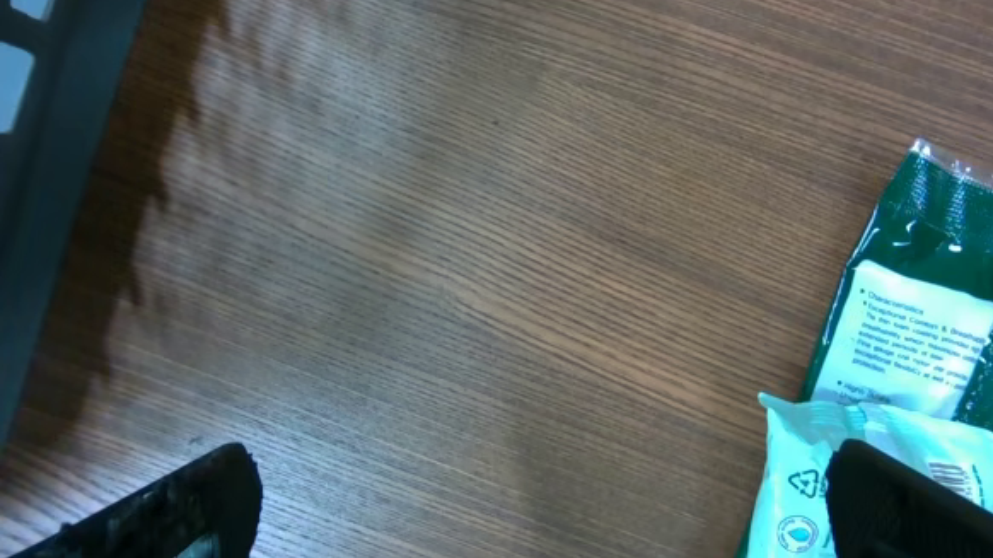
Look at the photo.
- Do you know how far the fingertips are from the package @ (952,451)?
- approximately 165 millimeters
- How far in the gripper's pointing direction does the green packet @ (952,343) lie beyond the fingertips?
- approximately 98 millimeters
- If the gripper were to line up with the green packet @ (952,343), would it shift left or right?
- right
